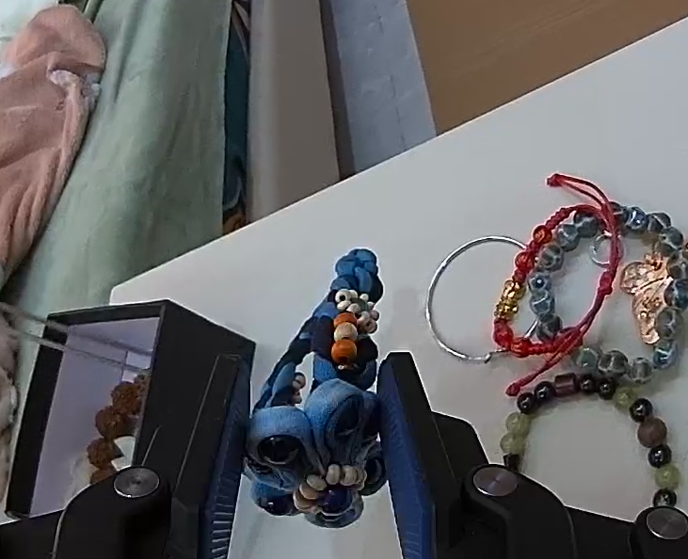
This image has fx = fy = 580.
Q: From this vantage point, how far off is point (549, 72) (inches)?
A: about 30.7 in
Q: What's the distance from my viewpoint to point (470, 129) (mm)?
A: about 257 mm
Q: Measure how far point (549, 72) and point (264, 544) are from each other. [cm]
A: about 76.4 cm
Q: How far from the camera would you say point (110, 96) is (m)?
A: about 0.519 m
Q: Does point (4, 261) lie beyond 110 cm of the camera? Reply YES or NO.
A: NO
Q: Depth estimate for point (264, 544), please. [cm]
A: about 23.5 cm
